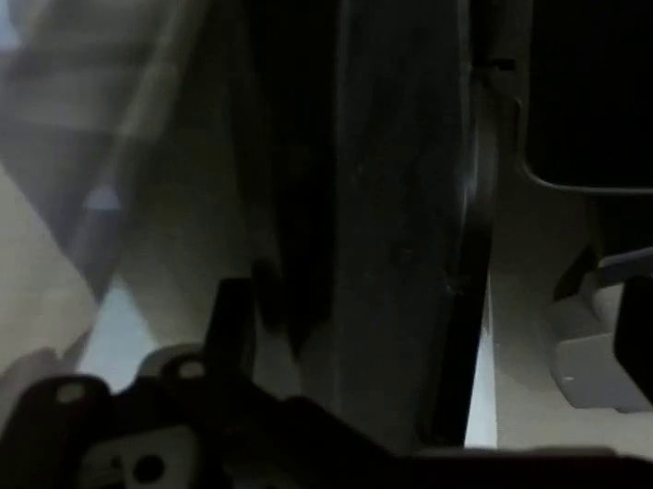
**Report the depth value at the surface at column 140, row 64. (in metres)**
roughly 0.17 m

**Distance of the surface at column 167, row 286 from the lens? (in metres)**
roughly 0.17 m

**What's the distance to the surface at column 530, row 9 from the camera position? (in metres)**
roughly 0.38 m

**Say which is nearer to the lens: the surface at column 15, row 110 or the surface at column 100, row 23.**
the surface at column 15, row 110

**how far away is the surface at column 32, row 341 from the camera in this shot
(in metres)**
roughly 0.13 m

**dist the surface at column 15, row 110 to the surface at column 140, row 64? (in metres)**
roughly 0.04 m

